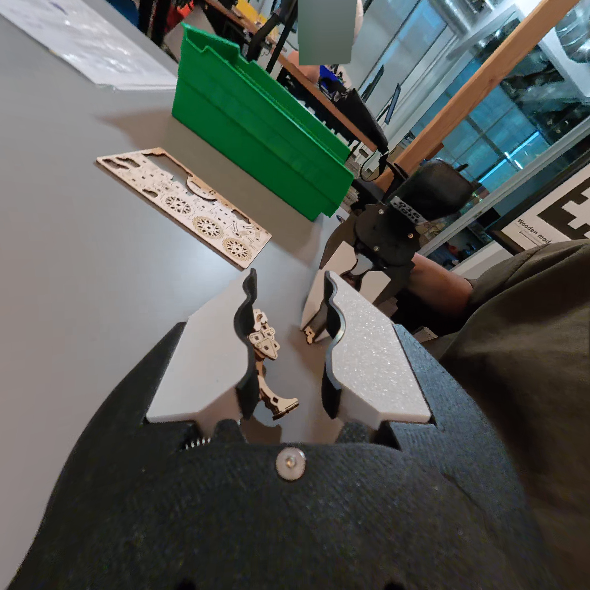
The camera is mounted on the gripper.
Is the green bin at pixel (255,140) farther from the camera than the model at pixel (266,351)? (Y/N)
Y.

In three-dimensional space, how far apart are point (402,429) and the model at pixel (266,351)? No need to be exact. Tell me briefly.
They're about 13 centimetres apart.

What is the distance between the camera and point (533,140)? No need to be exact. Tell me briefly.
Around 406 centimetres.

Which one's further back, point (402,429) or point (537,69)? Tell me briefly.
Farther: point (537,69)

